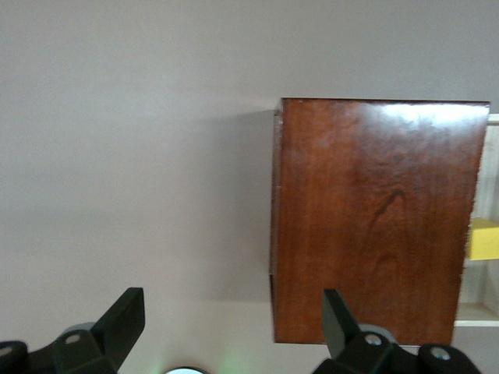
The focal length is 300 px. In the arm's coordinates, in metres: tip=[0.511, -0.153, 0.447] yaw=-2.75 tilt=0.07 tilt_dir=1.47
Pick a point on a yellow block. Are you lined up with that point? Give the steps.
Yellow block: at (484, 238)
Going straight down, the gripper lands at: (254, 187)
Offset right in the image ≈ 0.339 m
Offset up in the image ≈ -0.057 m
Image right, in the arm's axes = (cos(yaw), sin(yaw)) = (cos(-2.75), sin(-2.75)) = (-0.924, -0.382)
Image up, in the arm's axes = (-sin(yaw), cos(yaw)) = (0.382, -0.924)
Move = offset right × image right + offset up × image up = 0.339 × (-0.924, -0.382) + (-0.057) × (0.382, -0.924) = (-0.335, -0.077) m
Target = tip + move = (0.511, -0.153) + (-0.335, -0.077) = (0.176, -0.230) m
Distance to move = √((-0.335)² + (-0.077)²) = 0.344 m
Lined up (within 0.02 m)? 0.344 ≥ 0.02, so no
